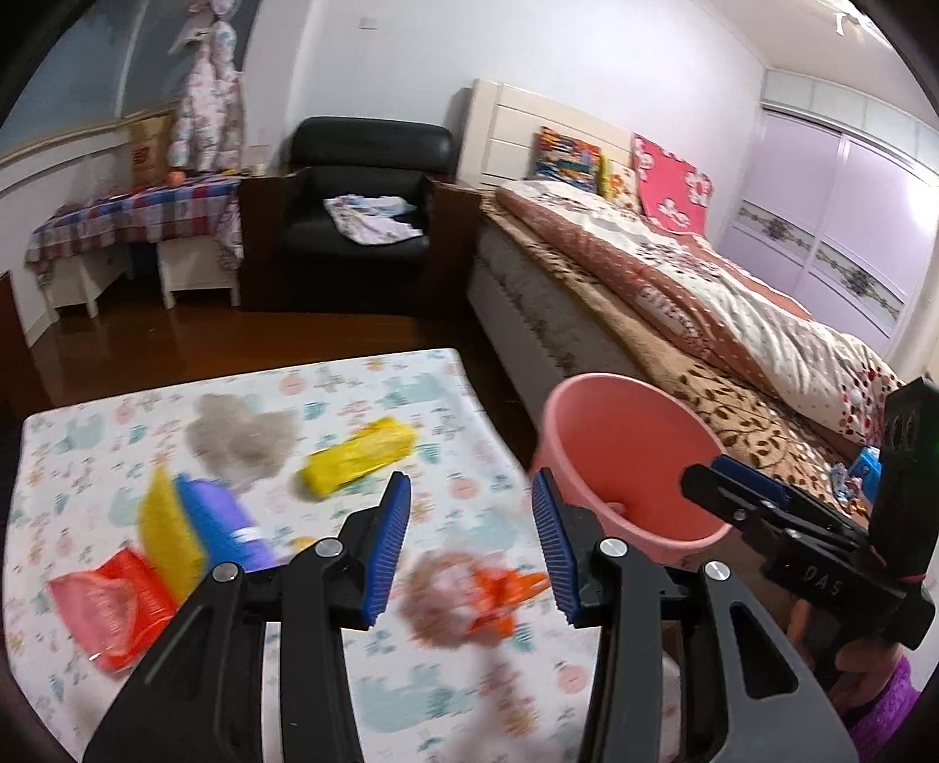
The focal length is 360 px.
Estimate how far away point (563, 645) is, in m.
0.185
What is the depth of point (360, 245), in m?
1.150
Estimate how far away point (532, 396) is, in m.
0.955
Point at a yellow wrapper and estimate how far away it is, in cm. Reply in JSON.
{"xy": [358, 455], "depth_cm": 25.2}
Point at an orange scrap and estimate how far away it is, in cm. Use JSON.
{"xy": [502, 593], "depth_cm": 17.9}
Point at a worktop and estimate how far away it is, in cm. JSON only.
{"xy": [411, 375], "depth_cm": 36.3}
